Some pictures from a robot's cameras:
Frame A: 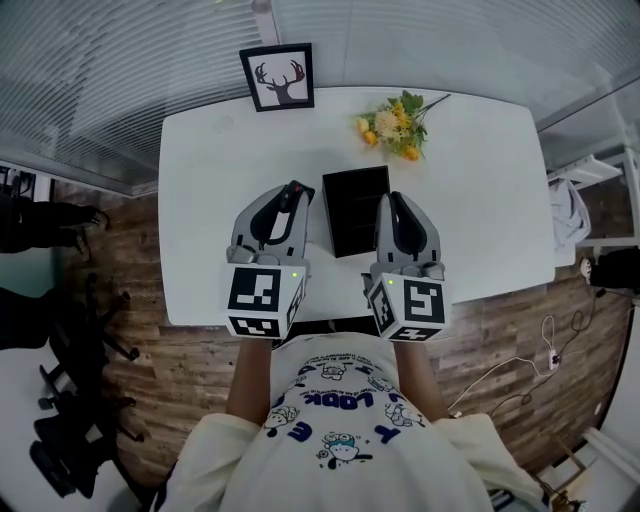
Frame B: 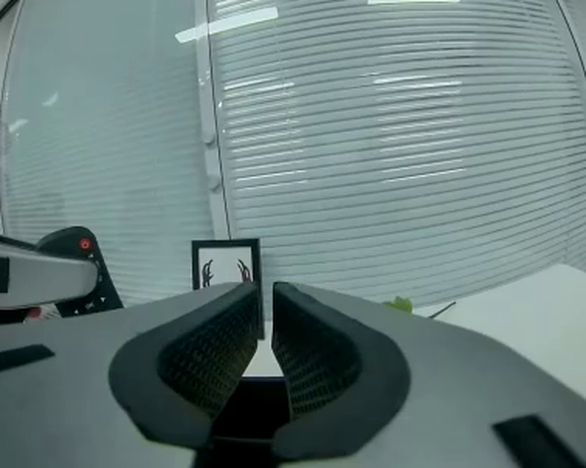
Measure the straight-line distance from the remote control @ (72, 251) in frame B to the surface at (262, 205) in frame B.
Close to 39.5 cm.
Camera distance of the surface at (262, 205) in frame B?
It's 50.2 cm away.
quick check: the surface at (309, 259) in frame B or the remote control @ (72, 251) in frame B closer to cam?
Should be the remote control @ (72, 251) in frame B.
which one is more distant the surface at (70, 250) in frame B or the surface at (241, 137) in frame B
I'd go with the surface at (241, 137) in frame B.
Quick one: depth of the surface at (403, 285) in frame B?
51.6 cm.
